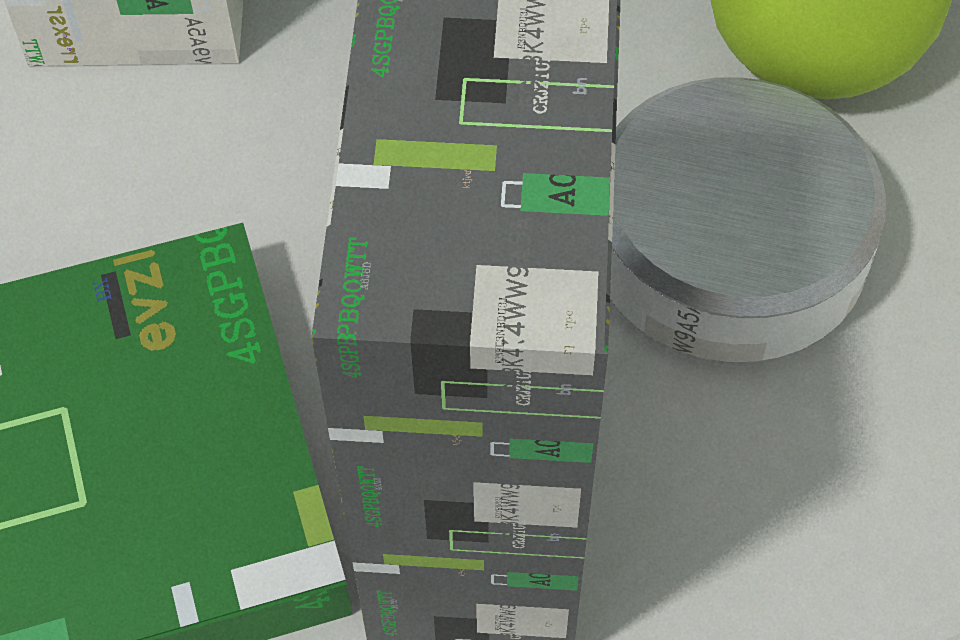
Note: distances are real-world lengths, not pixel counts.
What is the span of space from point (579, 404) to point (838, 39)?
219 millimetres

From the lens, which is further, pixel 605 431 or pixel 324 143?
pixel 324 143

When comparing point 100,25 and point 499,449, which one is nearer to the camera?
point 499,449

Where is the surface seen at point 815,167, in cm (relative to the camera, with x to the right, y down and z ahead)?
(9.8, -4.5, 50.2)

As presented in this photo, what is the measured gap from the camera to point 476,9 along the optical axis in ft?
1.178

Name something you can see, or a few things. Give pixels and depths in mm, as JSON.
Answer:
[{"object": "can", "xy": [741, 219], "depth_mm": 493}]

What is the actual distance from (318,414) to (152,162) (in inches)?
4.22

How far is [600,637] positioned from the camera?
1.529 ft

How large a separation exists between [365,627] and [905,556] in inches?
5.96

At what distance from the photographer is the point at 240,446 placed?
470mm

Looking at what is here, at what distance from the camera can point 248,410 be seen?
47.6cm

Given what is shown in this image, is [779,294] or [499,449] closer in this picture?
[499,449]

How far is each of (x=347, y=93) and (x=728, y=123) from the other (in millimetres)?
191

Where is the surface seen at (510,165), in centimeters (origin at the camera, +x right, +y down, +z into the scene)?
(0.6, -3.0, 33.9)

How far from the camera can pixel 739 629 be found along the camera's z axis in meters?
0.467

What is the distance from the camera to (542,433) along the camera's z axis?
0.347 meters

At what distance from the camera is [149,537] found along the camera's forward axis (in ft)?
1.499

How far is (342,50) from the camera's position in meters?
0.571
